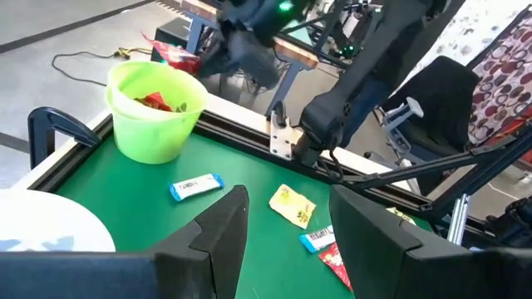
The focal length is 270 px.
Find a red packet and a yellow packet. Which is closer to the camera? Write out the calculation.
Red packet: at (331, 257), depth: about 43.5 cm
Yellow packet: at (291, 203), depth: about 49.7 cm
Comparison: 43.5 < 49.7
Closer: red packet
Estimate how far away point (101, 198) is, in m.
0.36
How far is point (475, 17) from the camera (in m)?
2.81
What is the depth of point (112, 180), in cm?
38.5
